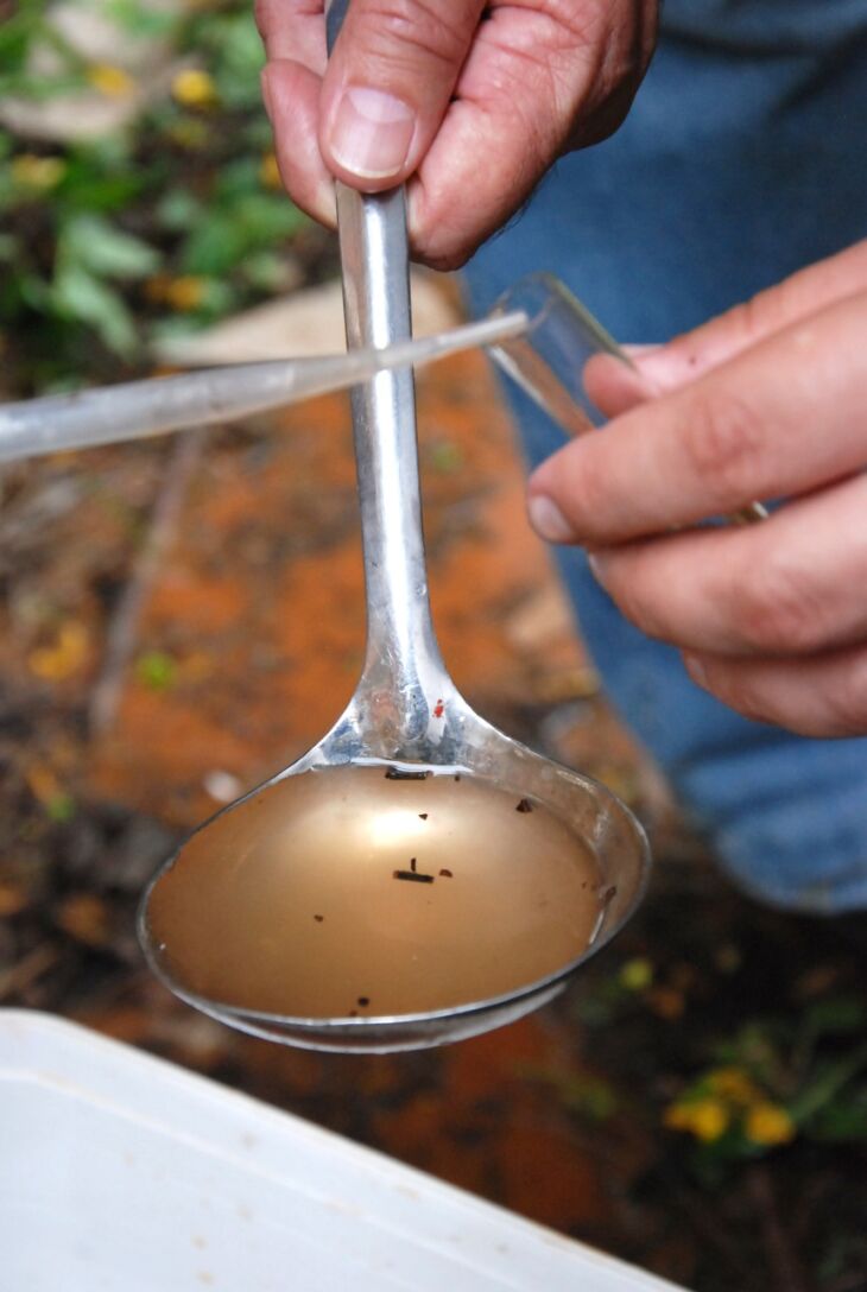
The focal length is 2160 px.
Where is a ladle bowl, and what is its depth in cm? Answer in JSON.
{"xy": [378, 901], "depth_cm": 37.0}
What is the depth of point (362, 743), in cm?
38.8
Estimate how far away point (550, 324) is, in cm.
37.9
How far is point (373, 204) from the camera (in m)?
0.366
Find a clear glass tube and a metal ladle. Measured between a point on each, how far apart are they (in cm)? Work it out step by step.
Clear glass tube: at (571, 362), depth ~ 38.8 cm
Metal ladle: at (392, 735), depth ~ 38.7 cm
Gap across the image ~ 7.5 cm
Depth gap = 38.8 - 38.7 = 0.1 cm
Distance = sqrt(gap across the image**2 + depth gap**2) = sqrt(7.5**2 + 0.1**2) = 7.5 cm
